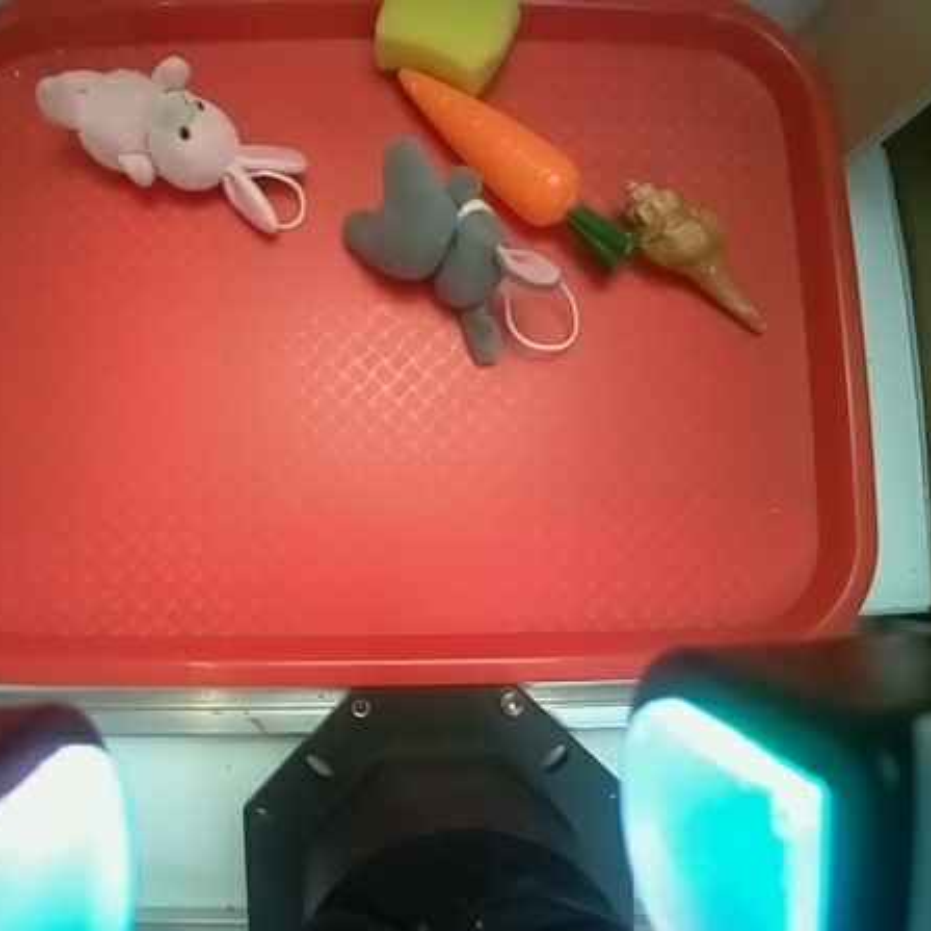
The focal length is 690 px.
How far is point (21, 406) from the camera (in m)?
0.279
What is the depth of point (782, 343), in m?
0.291
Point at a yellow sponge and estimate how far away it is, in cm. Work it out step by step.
Location: (447, 32)
Edge pixels: (375, 48), (508, 48)
Size in pixels = 508 - 375 = 133 px
Real size ≈ 5.5 cm
Distance = focal length · real size / size in pixels = 690 · 5.5 / 133 = 28.5 cm
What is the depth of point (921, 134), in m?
0.284
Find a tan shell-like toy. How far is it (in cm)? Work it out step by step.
Location: (693, 248)
Edge pixels: (682, 275), (718, 223)
Size in pixels = √((718 - 682)² + (275 - 223)²) = 63 px
Real size ≈ 2.4 cm
Distance = focal length · real size / size in pixels = 690 · 2.4 / 63 = 26.3 cm
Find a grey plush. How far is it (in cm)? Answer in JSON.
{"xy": [431, 227], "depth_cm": 25.1}
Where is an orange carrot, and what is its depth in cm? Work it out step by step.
Location: (493, 144)
Edge pixels: (463, 162), (509, 117)
Size in pixels = √((509 - 463)² + (162 - 117)²) = 64 px
Real size ≈ 2.5 cm
Distance = focal length · real size / size in pixels = 690 · 2.5 / 64 = 27.0 cm
